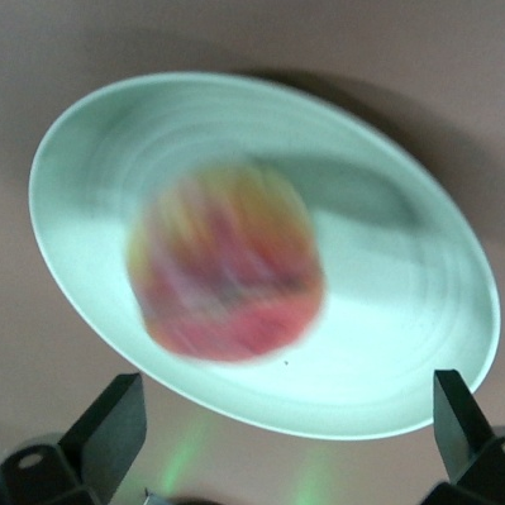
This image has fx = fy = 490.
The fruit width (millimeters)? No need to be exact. 87 millimeters
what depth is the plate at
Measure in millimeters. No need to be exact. 223 millimeters
